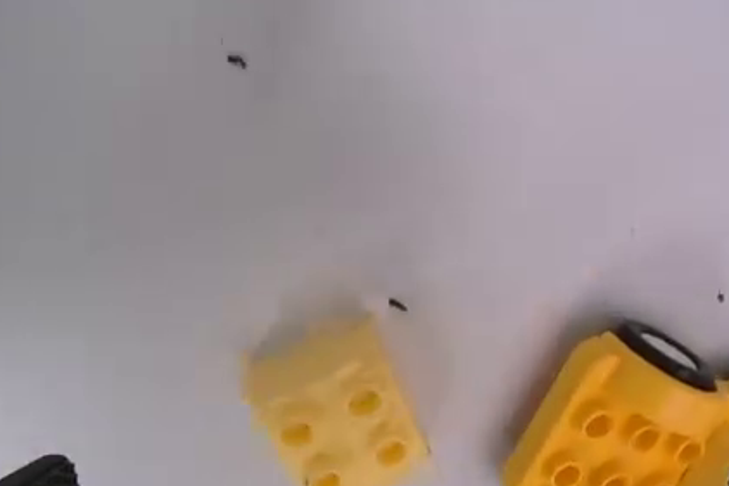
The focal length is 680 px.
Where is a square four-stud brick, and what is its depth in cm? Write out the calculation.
Position in the image: (341, 417)
Edges: (275, 444), (401, 387)
Size in pixels = √((401 - 275)² + (444 - 387)²) = 138 px
True size ≈ 3.0 cm
Distance = focal length · true size / size in pixels = 680 · 3.0 / 138 = 14.8 cm
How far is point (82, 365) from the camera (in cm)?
15.4
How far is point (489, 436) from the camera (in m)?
0.19
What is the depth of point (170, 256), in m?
0.15
